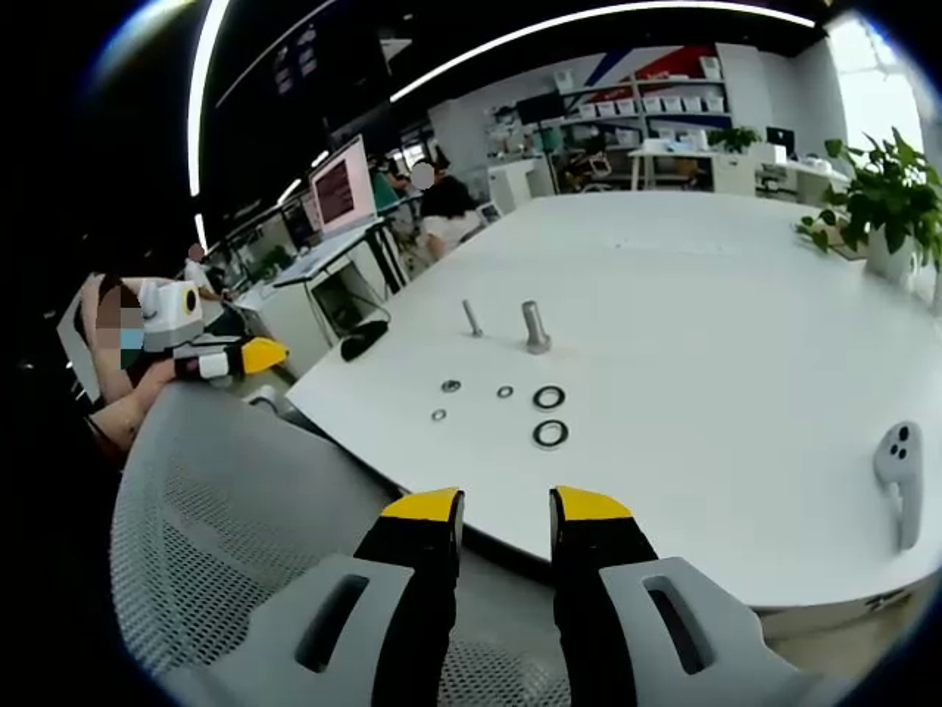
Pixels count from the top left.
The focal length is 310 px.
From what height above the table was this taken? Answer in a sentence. It's 25.1 centimetres up.
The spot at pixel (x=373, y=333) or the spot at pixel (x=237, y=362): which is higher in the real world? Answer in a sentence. It's the spot at pixel (x=237, y=362).
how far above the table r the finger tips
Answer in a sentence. I'd estimate 13.2 centimetres.
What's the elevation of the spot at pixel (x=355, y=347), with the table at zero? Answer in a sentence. Its height is 1.6 centimetres.
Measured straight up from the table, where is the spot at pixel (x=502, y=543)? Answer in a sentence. It's 0.0 centimetres up.
